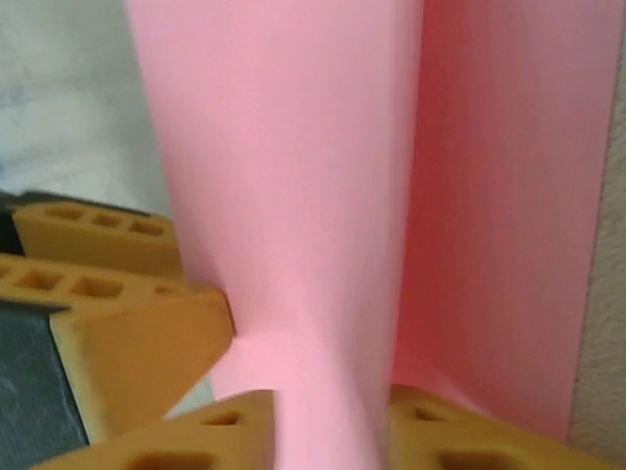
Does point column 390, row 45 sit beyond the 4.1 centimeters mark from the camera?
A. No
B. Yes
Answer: B
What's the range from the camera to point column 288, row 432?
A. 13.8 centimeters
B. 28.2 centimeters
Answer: A
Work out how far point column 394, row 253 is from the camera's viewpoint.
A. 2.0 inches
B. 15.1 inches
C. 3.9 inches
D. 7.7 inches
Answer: C
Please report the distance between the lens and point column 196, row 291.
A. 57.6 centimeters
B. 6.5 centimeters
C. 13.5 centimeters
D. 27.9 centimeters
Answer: C
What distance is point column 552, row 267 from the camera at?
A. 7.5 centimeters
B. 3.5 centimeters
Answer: A
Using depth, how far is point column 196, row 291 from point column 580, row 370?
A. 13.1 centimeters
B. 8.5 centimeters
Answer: B
